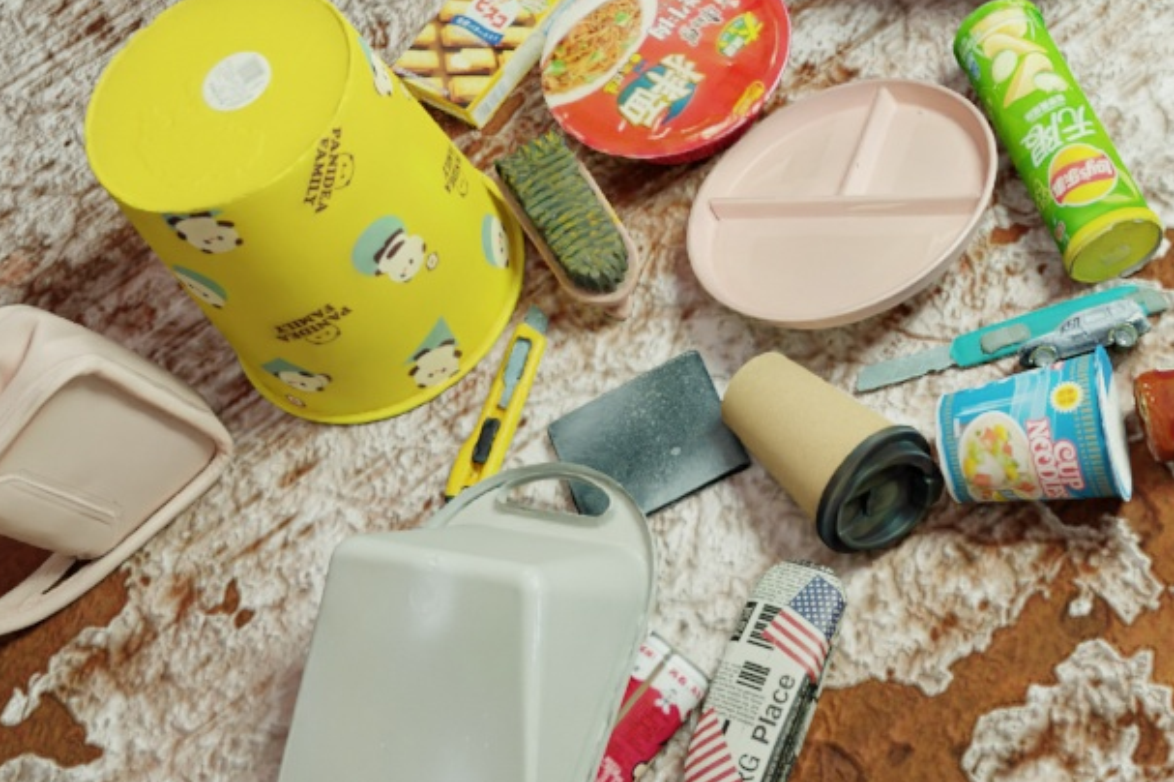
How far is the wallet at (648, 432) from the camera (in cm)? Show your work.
Opposite edges: (557, 459), (714, 383)
True span across the line of sight ≈ 11.8 cm
Span in pixels = √((714 − 557)² + (459 − 383)²) = 174 px
Focal length ≈ 1770 px
Depth = focal length × true span / span in pixels = 1770 × 11.8 / 174 = 120.0 cm
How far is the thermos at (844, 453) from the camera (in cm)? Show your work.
Opposite edges: (747, 361), (915, 528)
True span across the line of sight ≈ 15.3 cm
Span in pixels = √((915 − 747)² + (528 − 361)²) = 237 px
Depth = focal length × true span / span in pixels = 1770 × 15.3 / 237 = 114.3 cm
